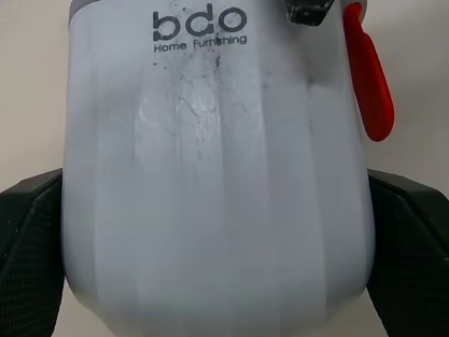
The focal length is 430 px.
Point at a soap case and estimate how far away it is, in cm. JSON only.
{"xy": [214, 169], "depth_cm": 7.4}
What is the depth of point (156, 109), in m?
0.080
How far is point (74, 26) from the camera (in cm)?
9.6
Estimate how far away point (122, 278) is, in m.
0.074
